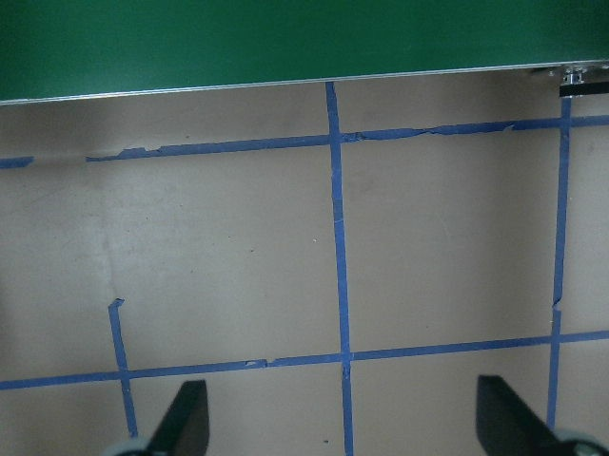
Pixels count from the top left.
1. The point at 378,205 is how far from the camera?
46.4 cm
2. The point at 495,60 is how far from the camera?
36.8 cm
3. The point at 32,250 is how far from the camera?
45.9 cm
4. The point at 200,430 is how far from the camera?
13.6 cm
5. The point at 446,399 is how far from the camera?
51.3 cm
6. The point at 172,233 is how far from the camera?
46.1 cm
